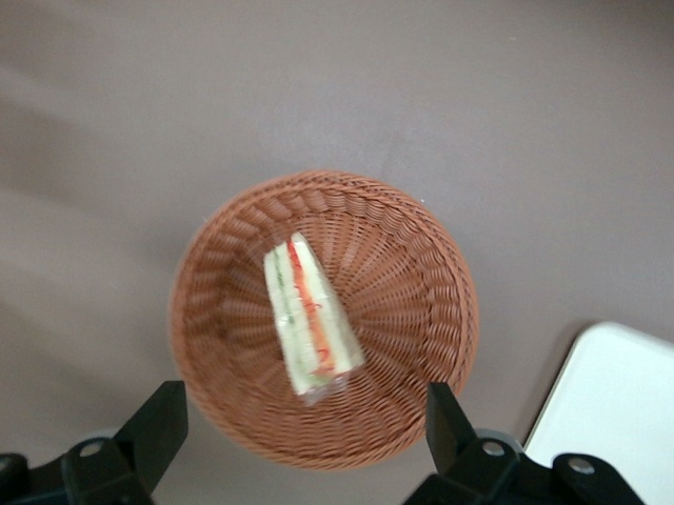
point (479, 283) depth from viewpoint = 43.4 centimetres
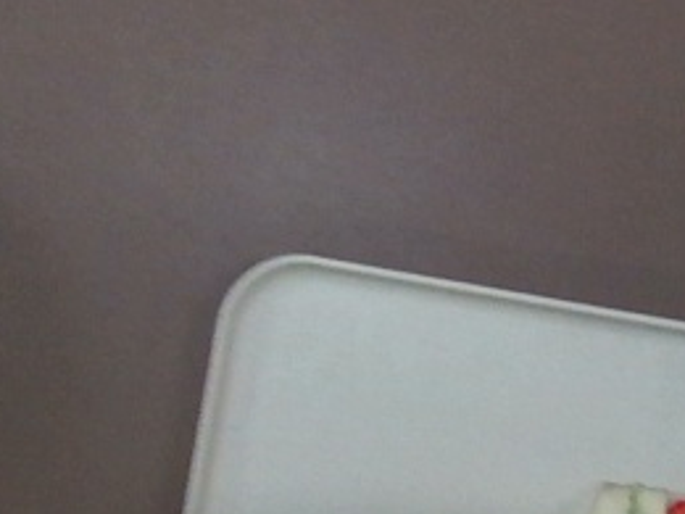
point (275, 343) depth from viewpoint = 42.7 centimetres
